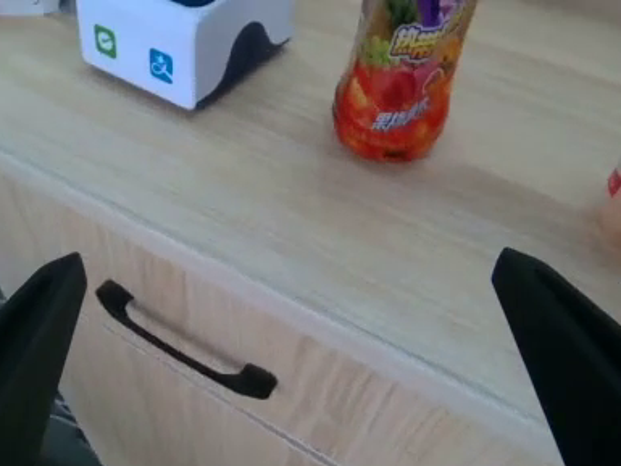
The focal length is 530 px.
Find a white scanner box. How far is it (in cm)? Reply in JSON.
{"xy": [176, 39], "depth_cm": 29.8}
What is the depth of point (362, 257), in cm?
27.6
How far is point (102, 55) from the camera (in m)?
0.338
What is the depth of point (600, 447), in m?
0.086
